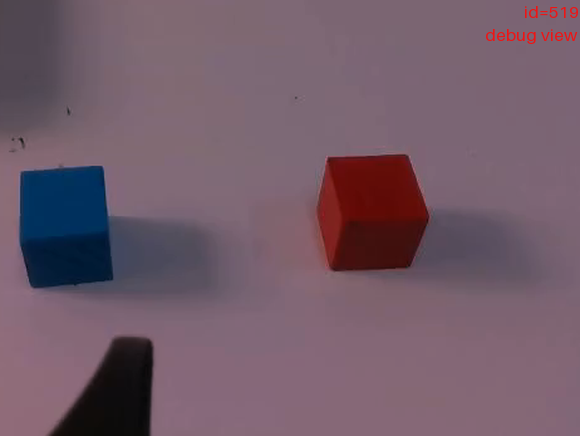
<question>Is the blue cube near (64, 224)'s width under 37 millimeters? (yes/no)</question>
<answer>No.</answer>
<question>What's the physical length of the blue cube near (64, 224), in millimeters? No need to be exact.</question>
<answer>69</answer>
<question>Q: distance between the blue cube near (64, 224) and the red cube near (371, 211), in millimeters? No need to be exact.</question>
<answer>174</answer>
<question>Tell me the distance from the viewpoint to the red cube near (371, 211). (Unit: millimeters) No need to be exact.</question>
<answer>434</answer>
